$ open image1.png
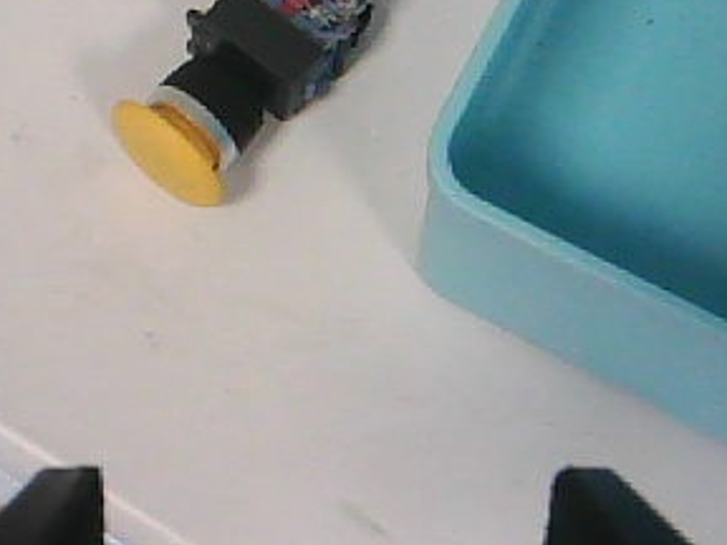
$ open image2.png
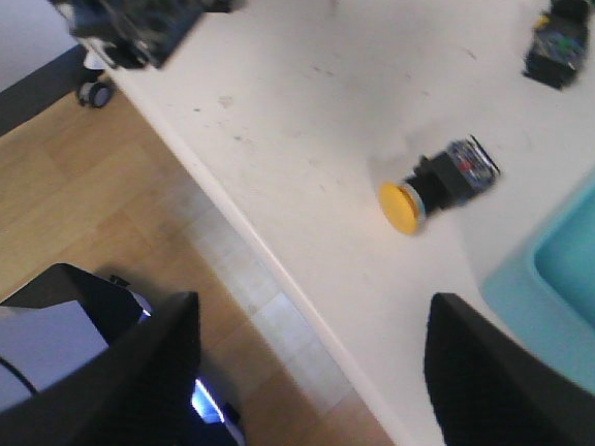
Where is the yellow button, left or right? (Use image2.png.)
right

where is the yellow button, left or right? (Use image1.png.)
left

